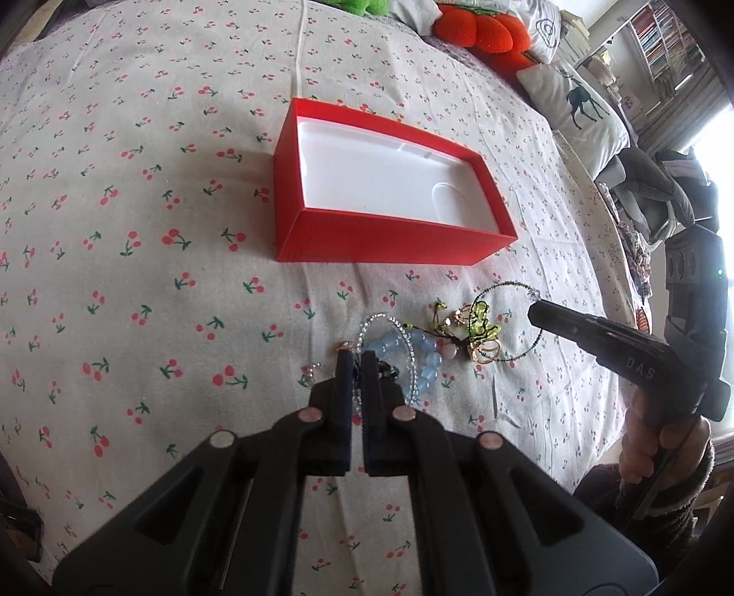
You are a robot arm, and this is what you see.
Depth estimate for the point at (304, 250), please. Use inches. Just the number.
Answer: 6.2
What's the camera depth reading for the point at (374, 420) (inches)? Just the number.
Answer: 3.0
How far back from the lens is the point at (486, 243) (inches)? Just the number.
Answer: 7.7
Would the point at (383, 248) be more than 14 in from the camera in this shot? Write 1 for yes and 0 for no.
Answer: 0
